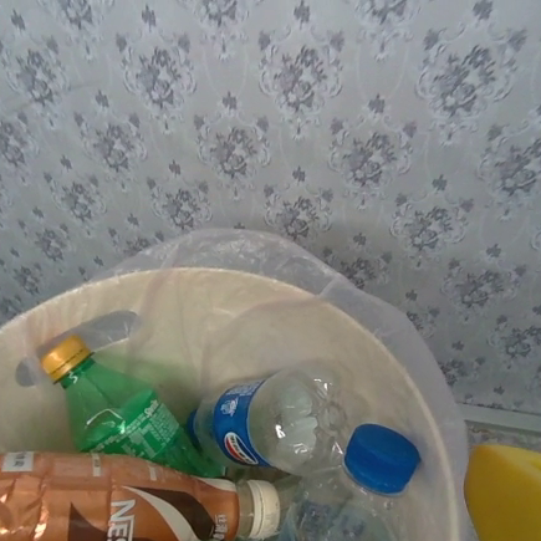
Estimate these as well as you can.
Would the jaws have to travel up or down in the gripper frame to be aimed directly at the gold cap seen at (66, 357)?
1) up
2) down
2
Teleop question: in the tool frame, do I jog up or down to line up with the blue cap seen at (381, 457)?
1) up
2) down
2
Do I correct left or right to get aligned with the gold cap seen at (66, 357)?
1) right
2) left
2
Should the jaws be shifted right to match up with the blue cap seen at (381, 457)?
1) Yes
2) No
1
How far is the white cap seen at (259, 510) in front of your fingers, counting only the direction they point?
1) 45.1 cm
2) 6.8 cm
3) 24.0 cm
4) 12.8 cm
4
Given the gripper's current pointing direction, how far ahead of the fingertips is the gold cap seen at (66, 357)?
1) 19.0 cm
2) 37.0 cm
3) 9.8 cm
1
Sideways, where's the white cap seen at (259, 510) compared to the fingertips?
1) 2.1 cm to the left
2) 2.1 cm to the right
2
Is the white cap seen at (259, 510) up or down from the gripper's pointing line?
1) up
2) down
2
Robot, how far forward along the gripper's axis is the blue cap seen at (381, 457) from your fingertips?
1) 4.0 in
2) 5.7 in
1
